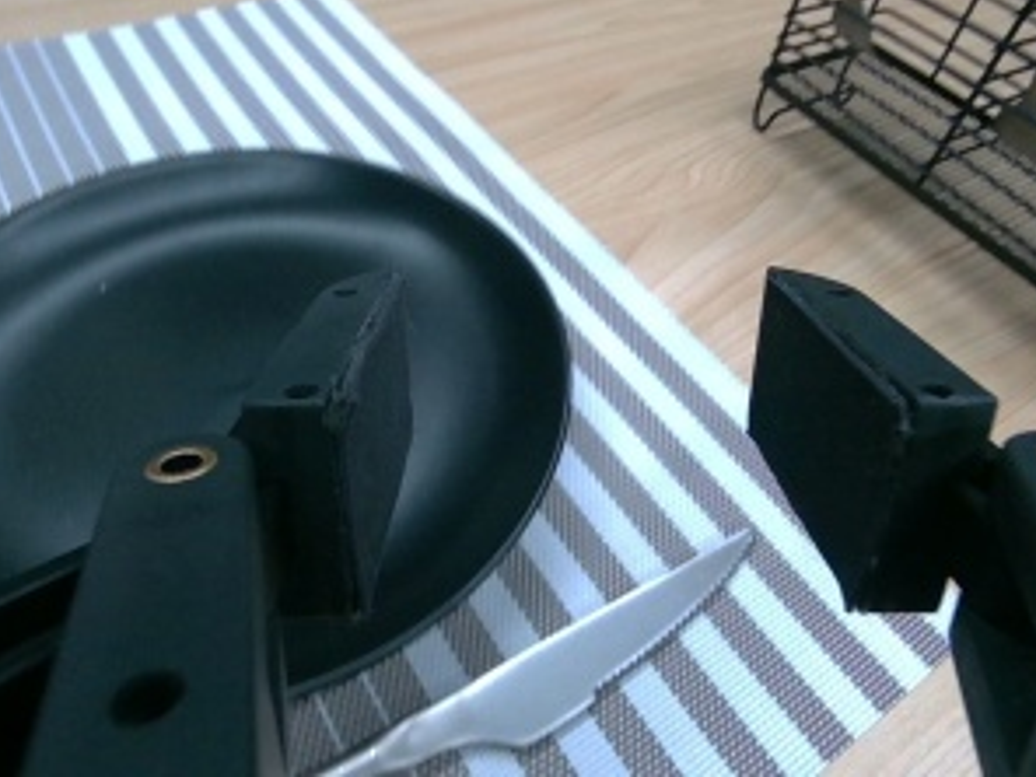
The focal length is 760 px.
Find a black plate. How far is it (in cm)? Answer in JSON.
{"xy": [117, 372], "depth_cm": 25.1}
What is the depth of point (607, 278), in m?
0.31
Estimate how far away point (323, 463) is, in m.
0.08
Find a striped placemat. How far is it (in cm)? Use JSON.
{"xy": [638, 446], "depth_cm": 25.6}
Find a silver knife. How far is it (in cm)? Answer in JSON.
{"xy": [568, 670], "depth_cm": 20.4}
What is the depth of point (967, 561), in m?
0.08
